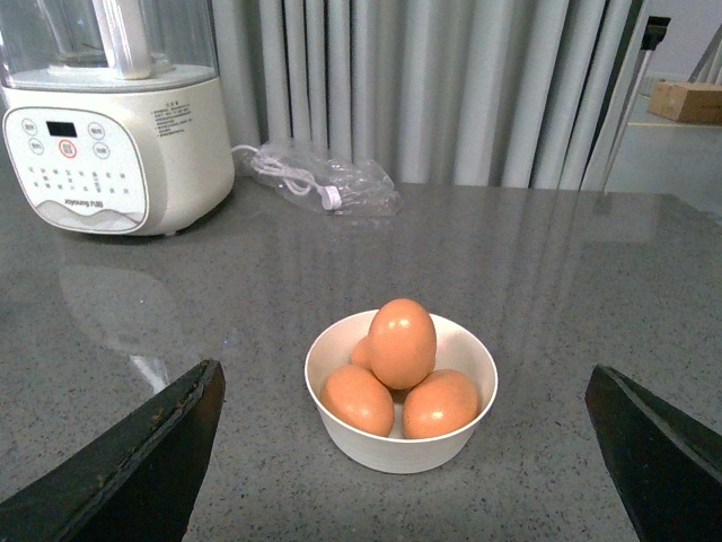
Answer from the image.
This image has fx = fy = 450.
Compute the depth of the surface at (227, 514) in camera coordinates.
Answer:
24.4 cm
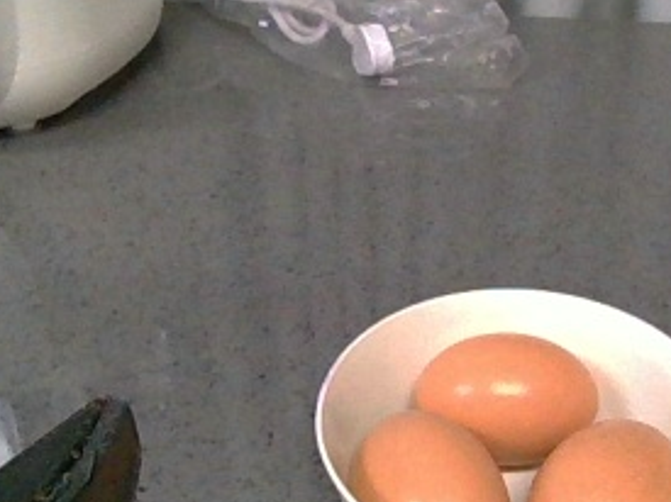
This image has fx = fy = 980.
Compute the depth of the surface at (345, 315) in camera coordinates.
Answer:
40.0 cm
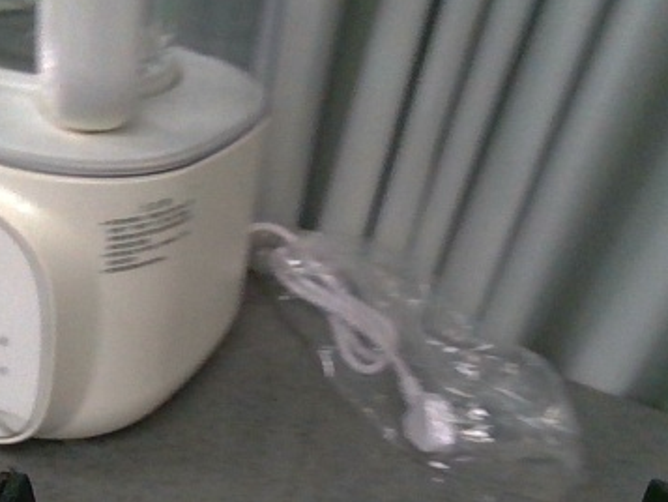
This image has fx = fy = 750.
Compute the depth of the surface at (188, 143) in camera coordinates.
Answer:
33.1 cm
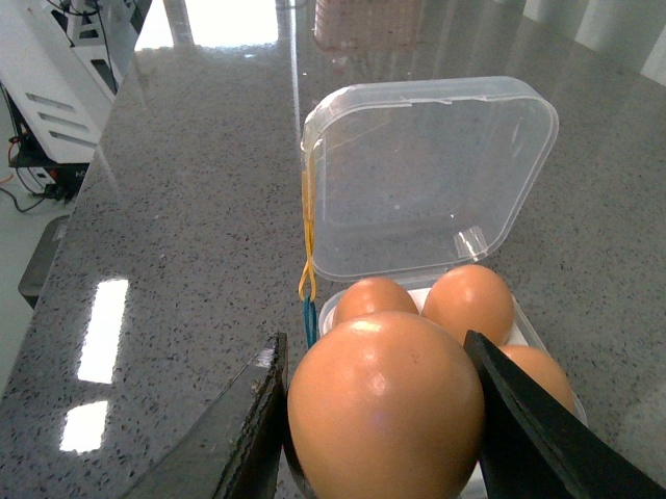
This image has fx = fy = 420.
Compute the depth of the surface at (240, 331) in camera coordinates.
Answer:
23.9 cm
